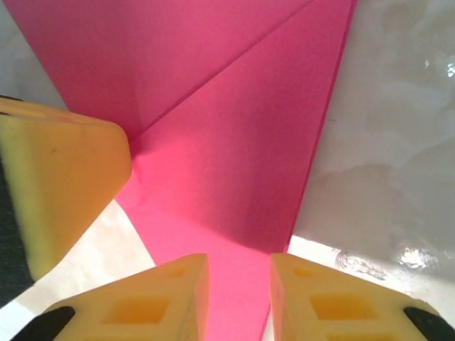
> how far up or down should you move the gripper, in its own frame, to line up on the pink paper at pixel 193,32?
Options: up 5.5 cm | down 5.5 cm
up 5.5 cm
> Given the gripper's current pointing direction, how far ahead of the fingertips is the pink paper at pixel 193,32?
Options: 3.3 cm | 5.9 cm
3.3 cm
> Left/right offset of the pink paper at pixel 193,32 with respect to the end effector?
left 1.3 cm
